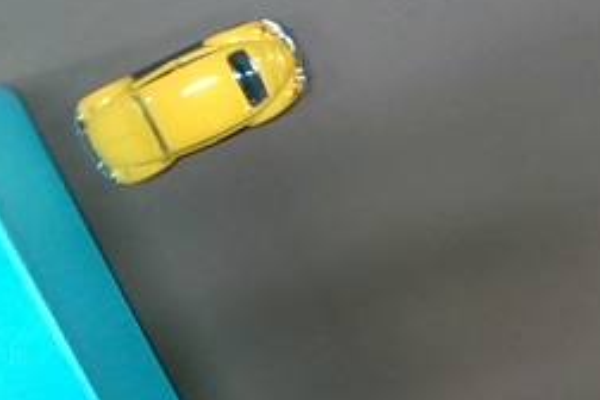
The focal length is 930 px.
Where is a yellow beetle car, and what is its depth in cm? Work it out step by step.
Pixel: (225, 86)
Edge pixels: (89, 150), (298, 50)
Apparent size = sqrt((298 - 89)**2 + (150 - 50)**2) = 232 px
True size ~ 10.6 cm
Distance from the camera = focal length * true size / apparent size = 930 * 10.6 / 232 = 42.5 cm
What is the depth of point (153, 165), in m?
0.43
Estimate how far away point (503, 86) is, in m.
0.45
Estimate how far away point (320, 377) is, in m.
0.49
